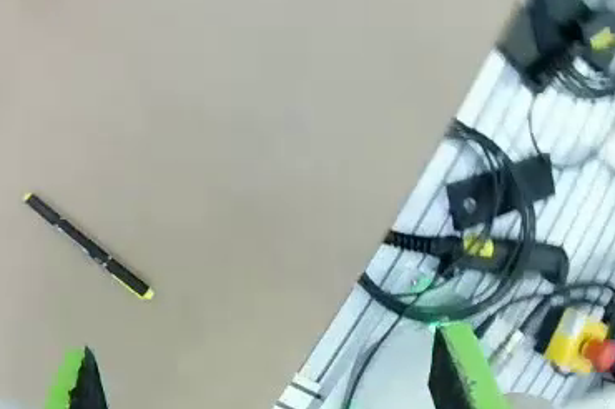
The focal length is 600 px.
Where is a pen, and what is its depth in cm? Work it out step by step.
Location: (44, 210)
Endpoints: (25, 195), (150, 297)
Span in the image = √((150 - 25)² + (297 - 195)²) = 161 px
Actual span ≈ 13.4 cm
Distance from the camera = focal length × actual span / span in the image = 600 × 13.4 / 161 = 49.9 cm
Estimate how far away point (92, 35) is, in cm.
47.4
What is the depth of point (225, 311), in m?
0.51
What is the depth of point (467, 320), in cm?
66.1
